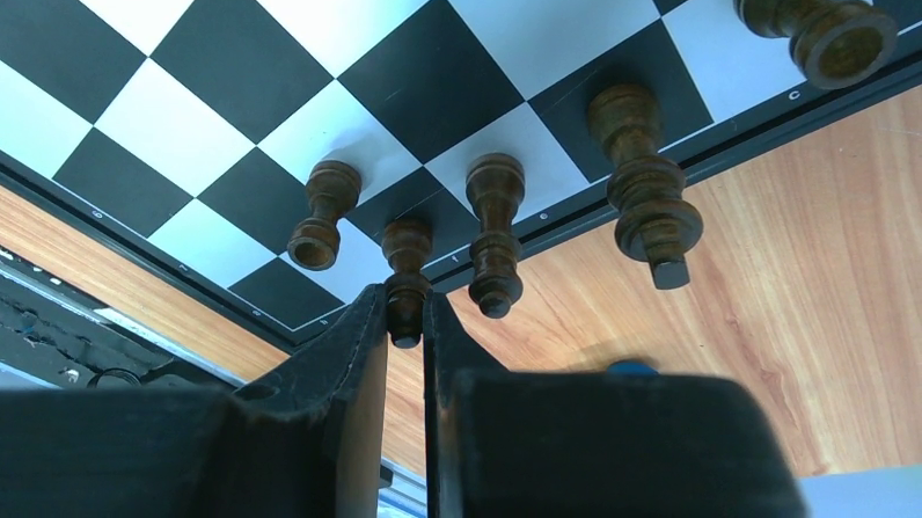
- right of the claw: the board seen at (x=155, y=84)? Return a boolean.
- false
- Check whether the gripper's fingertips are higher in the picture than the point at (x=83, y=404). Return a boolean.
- true
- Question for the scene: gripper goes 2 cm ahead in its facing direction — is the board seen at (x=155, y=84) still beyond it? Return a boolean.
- true
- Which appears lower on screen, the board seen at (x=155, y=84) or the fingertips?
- the fingertips
